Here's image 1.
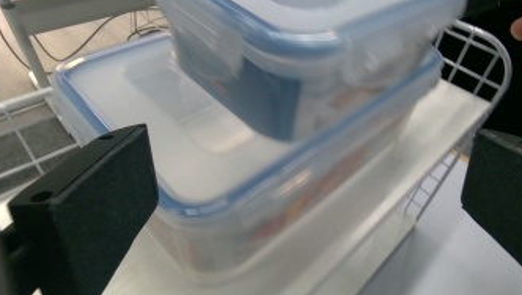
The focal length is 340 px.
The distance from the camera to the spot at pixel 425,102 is 0.277 m.
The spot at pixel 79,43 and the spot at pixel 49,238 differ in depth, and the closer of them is the spot at pixel 49,238.
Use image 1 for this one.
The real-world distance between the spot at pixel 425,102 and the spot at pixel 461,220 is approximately 0.247 m.
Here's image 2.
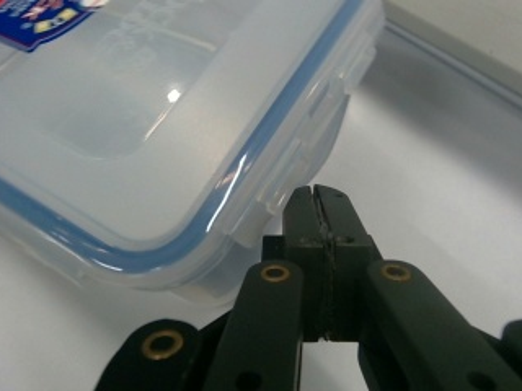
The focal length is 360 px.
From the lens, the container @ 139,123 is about 0.164 m away.
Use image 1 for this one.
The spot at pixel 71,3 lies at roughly 1.465 m from the camera.
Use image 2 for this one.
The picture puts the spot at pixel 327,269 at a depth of 0.078 m.
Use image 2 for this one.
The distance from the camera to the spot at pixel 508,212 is 0.134 m.
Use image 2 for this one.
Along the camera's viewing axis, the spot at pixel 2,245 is 0.158 m out.
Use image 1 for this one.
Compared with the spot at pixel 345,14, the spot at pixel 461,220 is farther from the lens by 0.303 m.
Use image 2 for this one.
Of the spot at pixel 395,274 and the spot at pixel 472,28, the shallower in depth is the spot at pixel 395,274.
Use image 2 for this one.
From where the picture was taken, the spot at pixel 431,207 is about 0.140 m away.
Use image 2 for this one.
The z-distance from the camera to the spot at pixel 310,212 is 0.091 m.
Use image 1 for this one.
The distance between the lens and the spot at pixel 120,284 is 0.165 m.
